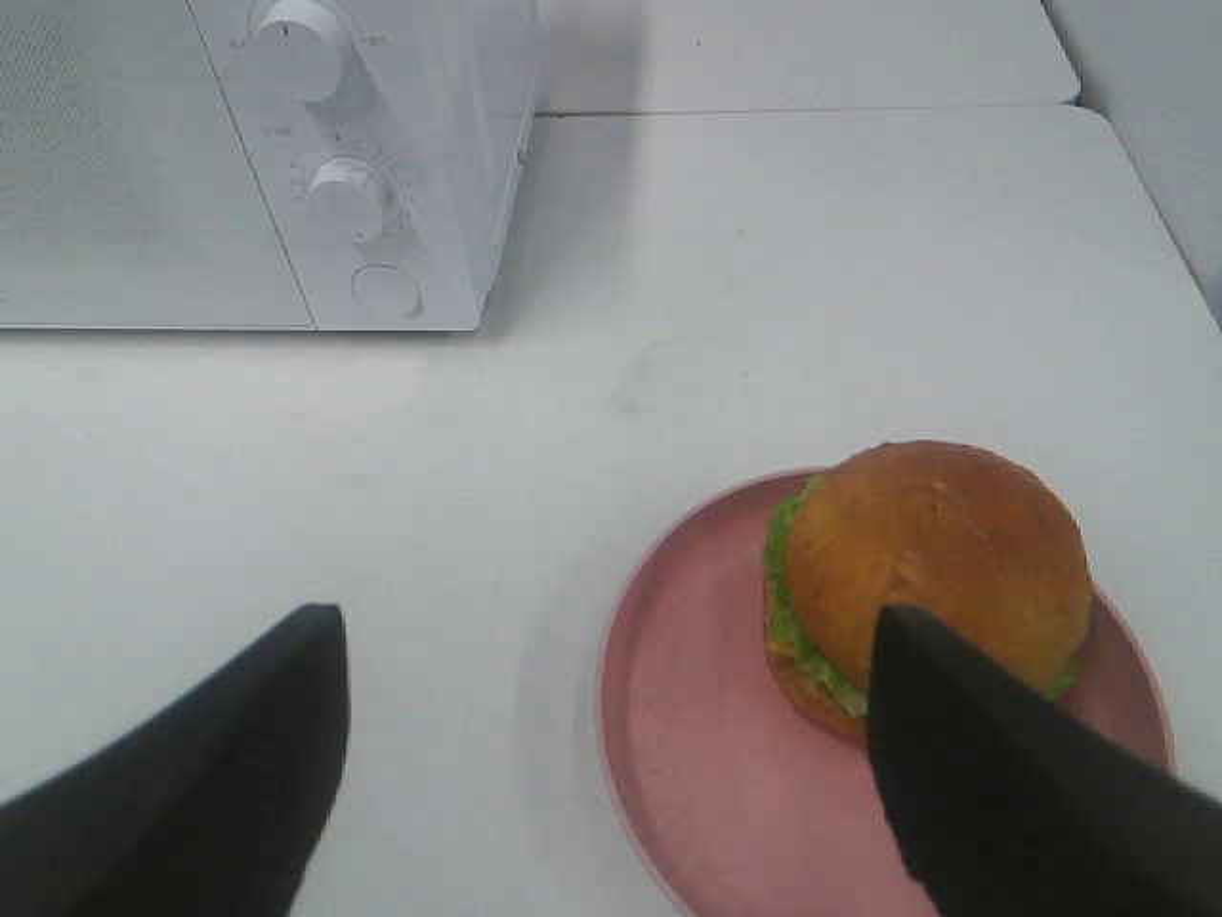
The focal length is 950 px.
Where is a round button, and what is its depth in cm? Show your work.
Location: (386, 289)
Edge pixels: (352, 291), (419, 291)
Span in the image = 419 - 352 = 67 px
Physical span ≈ 3.6 cm
Distance = focal length × physical span / span in the image = 950 × 3.6 / 67 = 51.0 cm
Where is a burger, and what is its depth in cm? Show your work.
Location: (930, 574)
Edge pixels: (764, 618), (1082, 546)
Span in the image = √((1082 - 764)² + (618 - 546)²) = 326 px
Physical span ≈ 11.5 cm
Distance = focal length × physical span / span in the image = 950 × 11.5 / 326 = 33.5 cm
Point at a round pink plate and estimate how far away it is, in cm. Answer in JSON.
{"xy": [707, 767], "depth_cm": 36.9}
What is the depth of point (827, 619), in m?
0.331
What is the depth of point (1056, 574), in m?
0.326
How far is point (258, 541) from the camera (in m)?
0.456
